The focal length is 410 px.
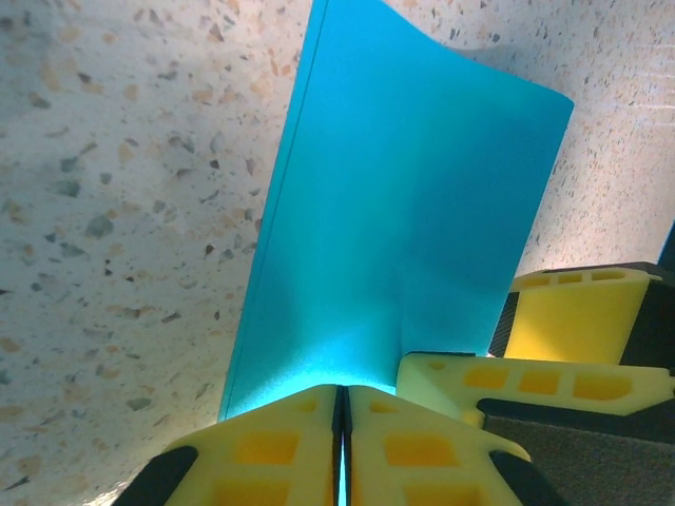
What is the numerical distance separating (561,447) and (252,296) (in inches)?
2.57

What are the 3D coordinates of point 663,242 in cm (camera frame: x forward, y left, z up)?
(46.3, -37.3, 1.1)

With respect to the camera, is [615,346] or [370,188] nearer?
[370,188]

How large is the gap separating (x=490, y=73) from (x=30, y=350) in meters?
0.116

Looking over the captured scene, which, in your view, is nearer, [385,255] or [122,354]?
[122,354]

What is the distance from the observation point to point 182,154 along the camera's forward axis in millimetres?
67

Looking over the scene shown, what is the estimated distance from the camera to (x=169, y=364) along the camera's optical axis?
0.256ft

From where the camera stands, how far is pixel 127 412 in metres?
0.075

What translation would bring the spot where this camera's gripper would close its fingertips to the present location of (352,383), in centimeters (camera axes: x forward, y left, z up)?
(2.1, -0.3, -0.2)

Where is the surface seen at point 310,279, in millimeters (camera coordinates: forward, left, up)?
(96, 6, -6)

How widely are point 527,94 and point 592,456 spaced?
87mm

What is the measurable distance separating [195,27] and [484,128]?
7.7 centimetres

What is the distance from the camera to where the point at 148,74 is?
0.059m

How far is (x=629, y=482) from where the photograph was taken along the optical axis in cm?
7.0

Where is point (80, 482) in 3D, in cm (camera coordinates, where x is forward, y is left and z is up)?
(7.3, 4.6, -4.2)

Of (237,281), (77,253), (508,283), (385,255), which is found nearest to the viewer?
(77,253)

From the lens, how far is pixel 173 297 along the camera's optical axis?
74 mm

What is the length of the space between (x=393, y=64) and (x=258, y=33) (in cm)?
3.5

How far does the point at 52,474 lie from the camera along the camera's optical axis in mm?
69

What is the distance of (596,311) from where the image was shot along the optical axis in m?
0.139

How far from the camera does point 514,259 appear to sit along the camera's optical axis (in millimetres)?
128

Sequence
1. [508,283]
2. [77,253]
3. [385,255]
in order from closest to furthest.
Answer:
[77,253]
[385,255]
[508,283]

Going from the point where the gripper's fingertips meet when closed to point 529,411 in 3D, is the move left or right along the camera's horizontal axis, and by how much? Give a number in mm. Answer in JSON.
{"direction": "right", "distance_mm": 36}

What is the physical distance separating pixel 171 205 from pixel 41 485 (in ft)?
0.172

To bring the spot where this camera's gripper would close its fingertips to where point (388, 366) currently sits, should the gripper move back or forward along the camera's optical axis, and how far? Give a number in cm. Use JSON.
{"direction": "forward", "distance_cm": 2.7}

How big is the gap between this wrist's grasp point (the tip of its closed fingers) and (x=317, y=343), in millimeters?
17
